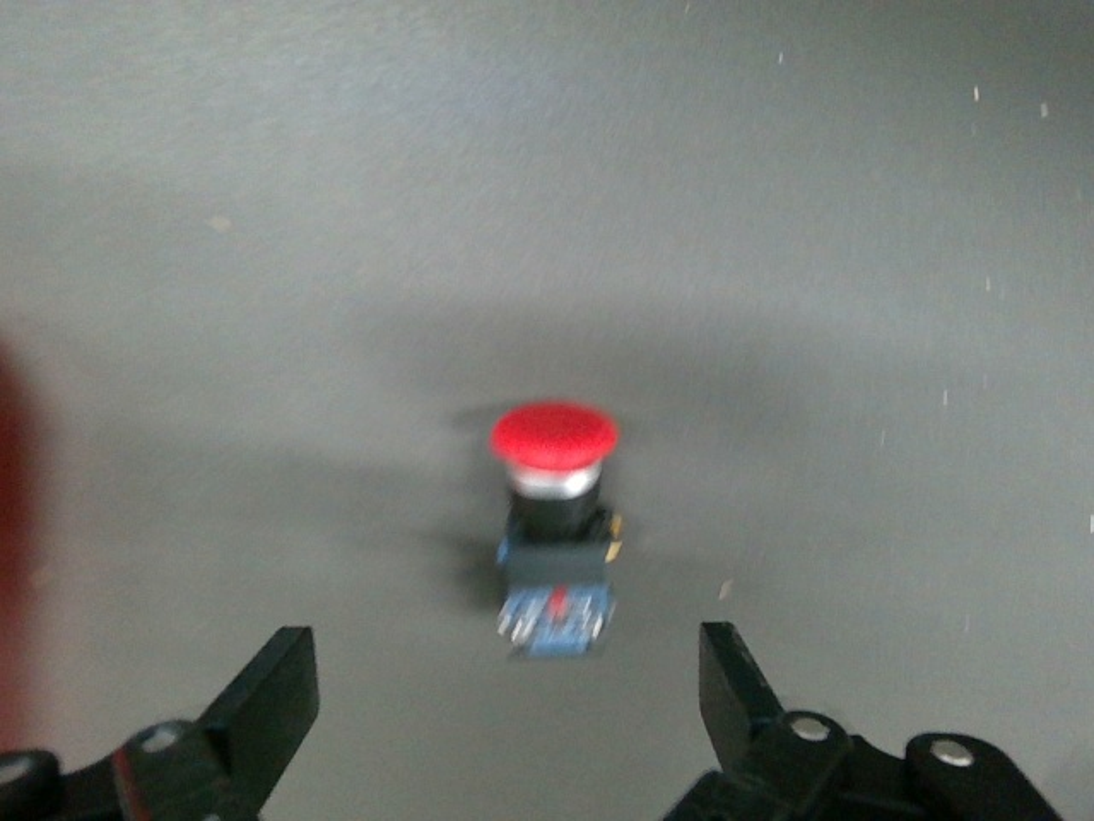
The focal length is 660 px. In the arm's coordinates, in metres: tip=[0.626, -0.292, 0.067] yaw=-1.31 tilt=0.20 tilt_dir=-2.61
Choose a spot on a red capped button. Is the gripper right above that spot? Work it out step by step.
Red capped button: at (556, 515)
Spot straight below the gripper: (511, 573)
Gap right in the image: about 0.015 m
Gap up in the image: about 0.018 m
Image right, in the arm's axes = (cos(yaw), sin(yaw)) = (cos(-1.31), sin(-1.31)) = (0.258, -0.966)
Image up, in the arm's axes = (-sin(yaw), cos(yaw)) = (0.966, 0.258)
Move = gap right * image right + gap up * image up = 0.015 * (0.258, -0.966) + 0.018 * (0.966, 0.258) = (0.021, -0.010) m
Target = tip + move = (0.626, -0.292) + (0.021, -0.010) = (0.647, -0.302) m
Length of the move = sqrt(0.021^2 + (-0.010)^2) = 0.023 m
Lined up (within 0.02 m)? 0.023 >= 0.02, so no
